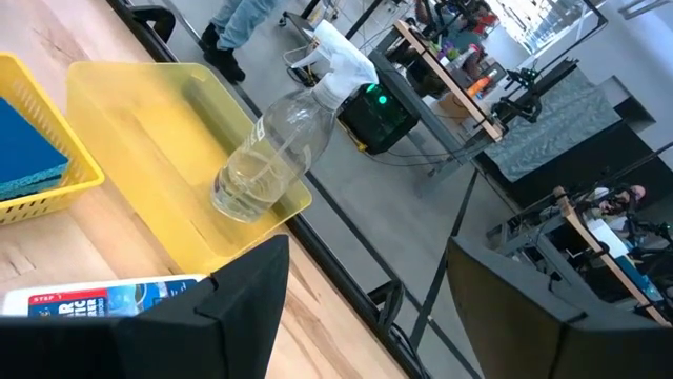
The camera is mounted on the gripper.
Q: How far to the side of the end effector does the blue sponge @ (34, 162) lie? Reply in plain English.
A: In the left-right direction, the blue sponge @ (34, 162) is displaced from the claw by 256 mm left.
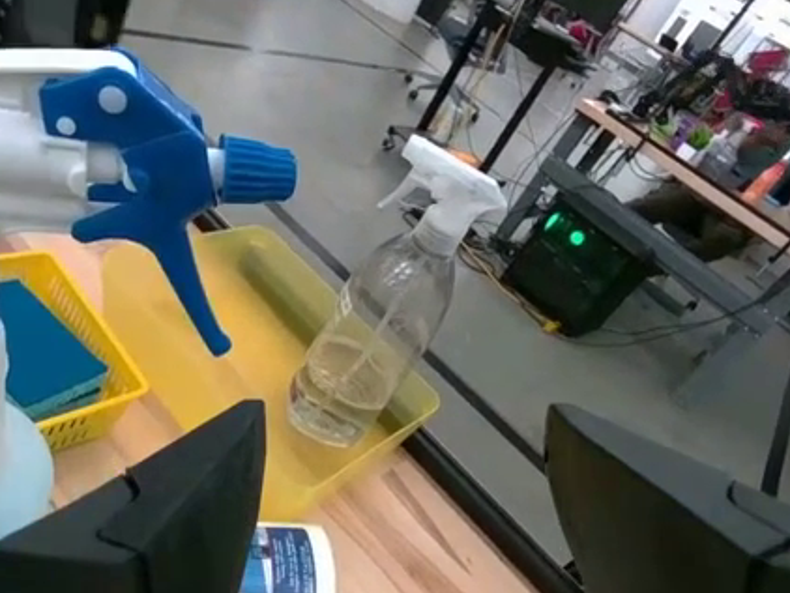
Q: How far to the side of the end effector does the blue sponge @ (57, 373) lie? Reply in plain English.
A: In the left-right direction, the blue sponge @ (57, 373) is displaced from the claw by 200 mm left.
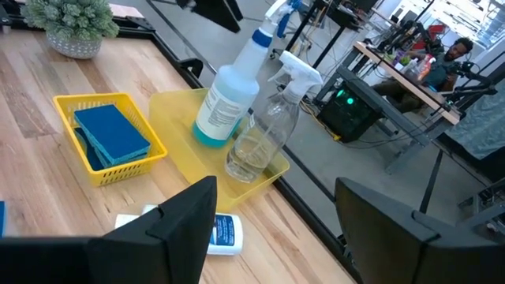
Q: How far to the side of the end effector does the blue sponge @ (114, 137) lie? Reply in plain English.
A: In the left-right direction, the blue sponge @ (114, 137) is displaced from the claw by 220 mm left.
